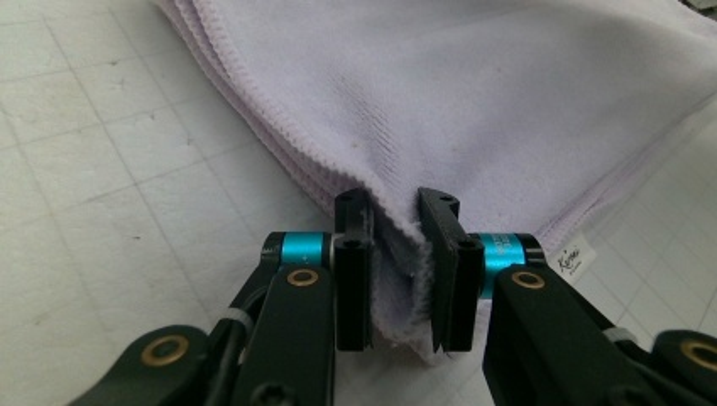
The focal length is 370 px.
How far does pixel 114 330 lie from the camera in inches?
3.29

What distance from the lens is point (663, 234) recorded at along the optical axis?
0.534 feet

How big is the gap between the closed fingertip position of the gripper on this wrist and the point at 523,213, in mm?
51

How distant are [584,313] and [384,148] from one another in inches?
2.81

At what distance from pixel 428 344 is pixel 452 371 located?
0.02m

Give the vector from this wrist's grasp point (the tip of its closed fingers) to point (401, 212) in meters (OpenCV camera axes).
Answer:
(0.002, -0.005, -0.014)

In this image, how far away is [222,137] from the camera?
0.389ft

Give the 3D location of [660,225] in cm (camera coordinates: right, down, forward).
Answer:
(13.7, 1.0, 16.5)

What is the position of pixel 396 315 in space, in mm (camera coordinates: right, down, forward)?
(9, 27, 88)

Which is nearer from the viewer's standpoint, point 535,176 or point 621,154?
point 535,176

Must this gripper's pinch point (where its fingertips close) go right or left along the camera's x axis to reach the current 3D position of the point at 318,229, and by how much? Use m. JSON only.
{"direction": "left", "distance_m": 0.021}

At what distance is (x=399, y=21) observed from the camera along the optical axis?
0.17m

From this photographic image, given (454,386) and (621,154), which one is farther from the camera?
(621,154)

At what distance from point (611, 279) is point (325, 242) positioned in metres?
0.12

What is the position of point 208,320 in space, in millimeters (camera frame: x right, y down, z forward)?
(-37, 29, 91)

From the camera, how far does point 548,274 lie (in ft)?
0.23

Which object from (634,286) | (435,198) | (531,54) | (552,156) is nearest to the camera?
(435,198)

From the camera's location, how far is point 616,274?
0.462ft

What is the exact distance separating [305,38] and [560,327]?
0.405 feet

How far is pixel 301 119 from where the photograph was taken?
0.10 metres

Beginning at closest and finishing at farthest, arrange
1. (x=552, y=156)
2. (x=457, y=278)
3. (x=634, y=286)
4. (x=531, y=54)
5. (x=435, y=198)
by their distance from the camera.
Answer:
(x=457, y=278) → (x=435, y=198) → (x=634, y=286) → (x=552, y=156) → (x=531, y=54)

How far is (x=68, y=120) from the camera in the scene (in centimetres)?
10.6

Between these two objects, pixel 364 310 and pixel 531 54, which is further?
pixel 531 54

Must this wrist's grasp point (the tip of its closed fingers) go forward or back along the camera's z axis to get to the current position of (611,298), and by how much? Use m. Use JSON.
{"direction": "forward", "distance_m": 0.021}

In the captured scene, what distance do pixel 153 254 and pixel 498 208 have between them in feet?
0.35

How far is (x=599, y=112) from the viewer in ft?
0.63

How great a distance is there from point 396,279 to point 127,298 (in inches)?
2.56
